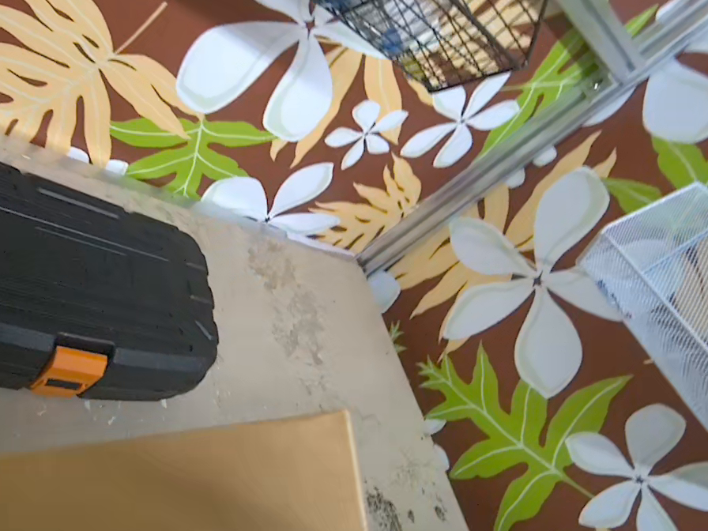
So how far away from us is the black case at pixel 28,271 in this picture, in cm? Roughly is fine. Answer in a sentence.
In camera coordinates, the black case at pixel 28,271 has a depth of 29 centimeters.
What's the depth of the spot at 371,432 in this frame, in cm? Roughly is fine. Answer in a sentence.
The distance between the lens and the spot at 371,432 is 61 centimeters.
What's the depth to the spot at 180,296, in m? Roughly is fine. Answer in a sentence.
The z-distance from the camera to the spot at 180,296 is 0.39 meters.
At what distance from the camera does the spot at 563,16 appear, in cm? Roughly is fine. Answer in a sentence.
The spot at 563,16 sits 64 centimeters from the camera.
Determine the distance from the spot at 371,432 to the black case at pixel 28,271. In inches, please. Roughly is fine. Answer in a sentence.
The direct distance between the spot at 371,432 and the black case at pixel 28,271 works out to 17 inches.
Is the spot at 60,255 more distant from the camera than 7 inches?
yes
